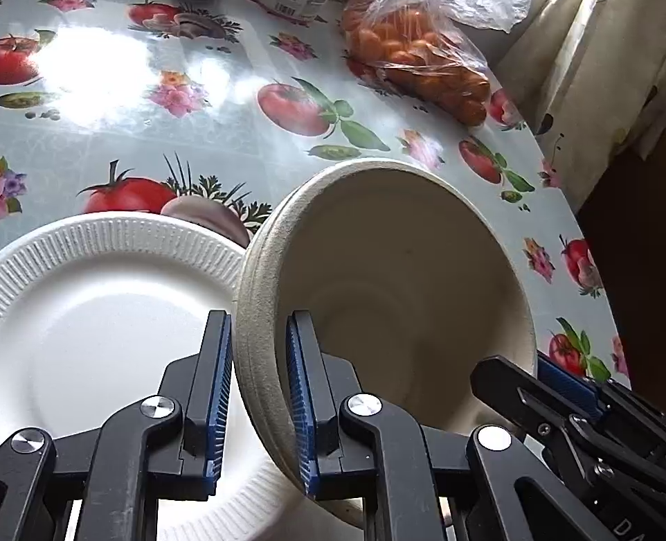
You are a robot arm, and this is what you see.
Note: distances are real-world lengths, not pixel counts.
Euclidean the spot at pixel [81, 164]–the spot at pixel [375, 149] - 10.0 inches
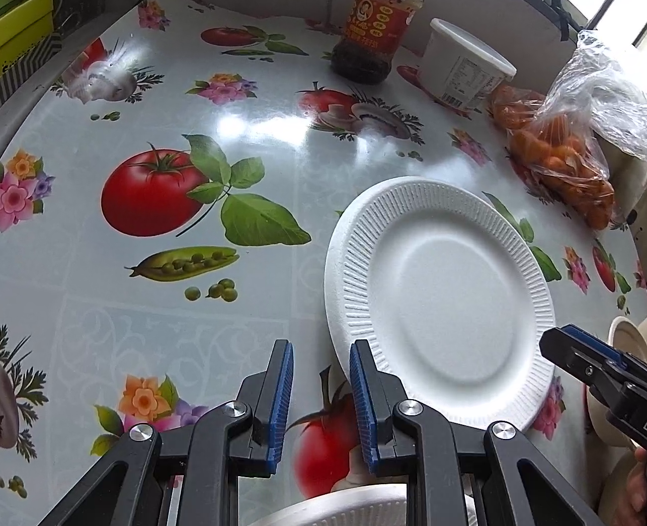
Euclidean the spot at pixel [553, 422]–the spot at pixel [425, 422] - 7.3 inches
